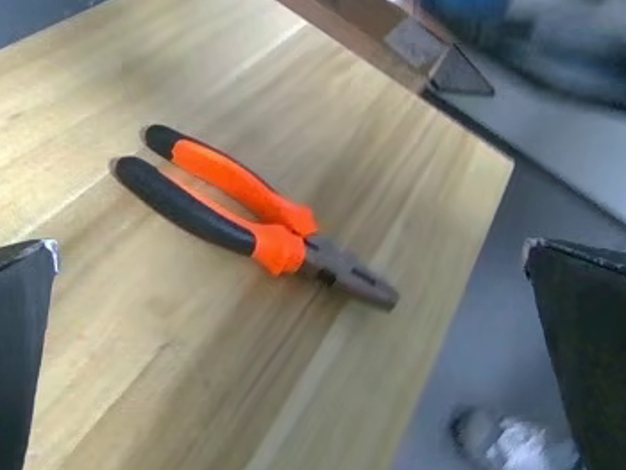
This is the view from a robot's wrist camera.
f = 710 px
The Euclidean distance from the surface at <306, 413> to the pliers at <279, 251> measures 7.9 centimeters.
The surface at <156, 16> appears at a camera distance of 45.3 centimeters.
The camera depth at the pliers at <279, 251> is 34.9 centimeters.
Seen from the camera, of the surface at <131, 238> and the surface at <426, 293> the further one is the surface at <426, 293>.
Along the camera's viewing axis, the surface at <217, 406> is 29.7 centimeters out.
The surface at <340, 156> appears at a camera distance of 44.7 centimeters.
Of the surface at <217, 22> and the surface at <306, 413>, the camera is closer to the surface at <306, 413>.
The estimated distance from the surface at <426, 293> to the surface at <217, 22> is 23.4 centimeters.
